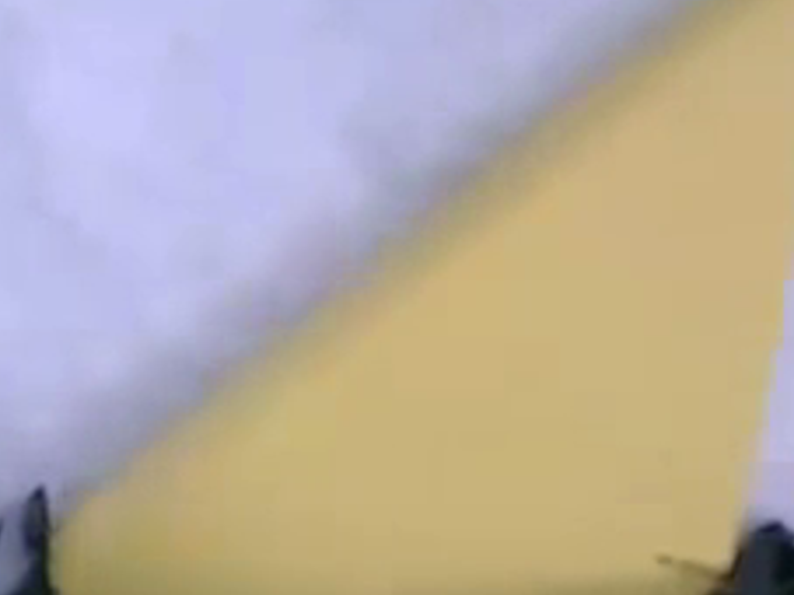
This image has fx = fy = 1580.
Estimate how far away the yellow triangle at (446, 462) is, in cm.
11.6
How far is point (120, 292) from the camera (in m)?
0.117
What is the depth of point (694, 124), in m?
0.112
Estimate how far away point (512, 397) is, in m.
0.115
